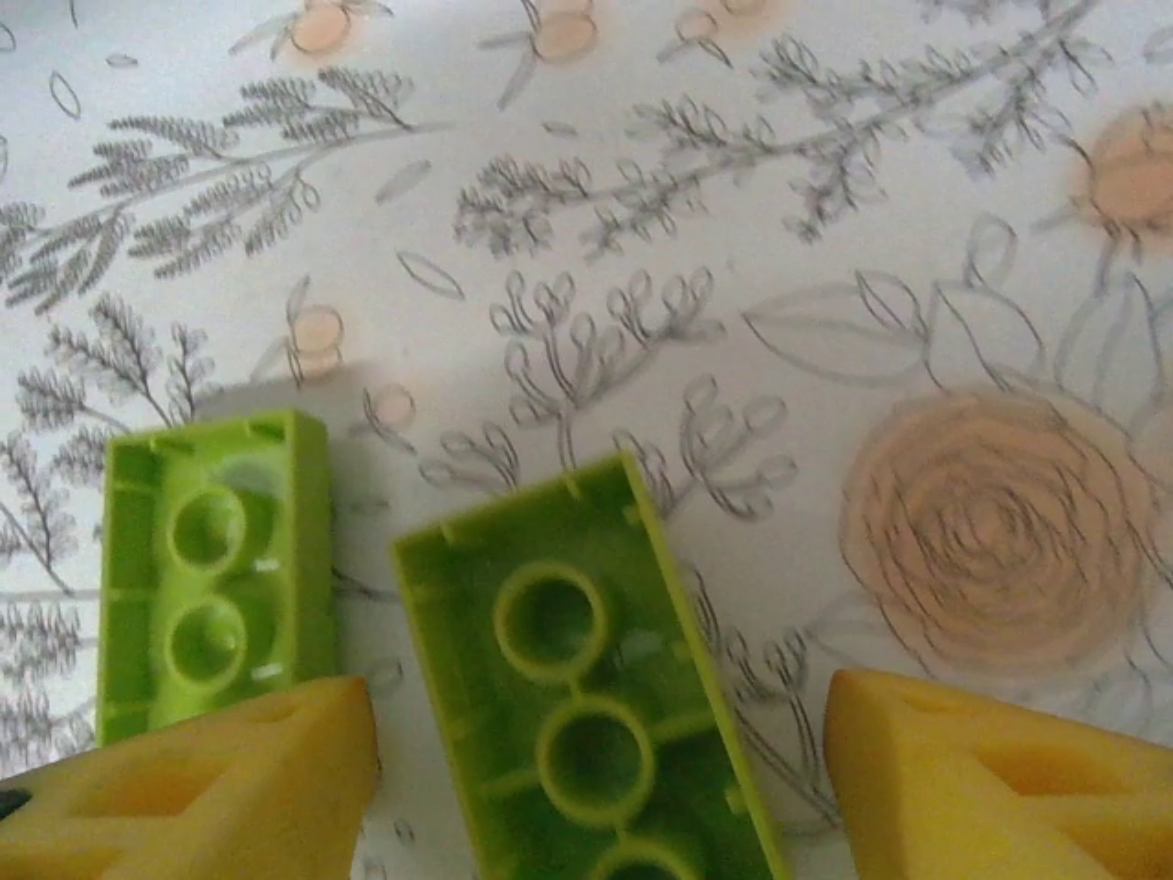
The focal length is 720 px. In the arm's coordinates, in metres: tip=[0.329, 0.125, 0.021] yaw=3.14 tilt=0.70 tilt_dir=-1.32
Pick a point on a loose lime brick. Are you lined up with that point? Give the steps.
Loose lime brick: at (569, 715)
Going straight down, the gripper lands at: (600, 712)
Error right in the image: about -0.004 m
Error up in the image: about 0.000 m
Image right, in the arm's axes = (cos(yaw), sin(yaw)) = (cos(3.14), sin(3.14)) = (-1.000, 0.002)
Image up, in the arm's axes = (-sin(yaw), cos(yaw)) = (-0.002, -1.000)
Move = error right * image right + error up * image up = -0.004 * (-1.000, 0.002) + 0.000 * (-0.002, -1.000) = (0.004, 0.000) m
New position = tip + move = (0.329, 0.125) + (0.004, 0.000) = (0.333, 0.125) m
Length of the move = sqrt(0.004^2 + 0.000^2) = 0.004 m
Lined up (within 0.02 m)? 0.004 < 0.02, so yes
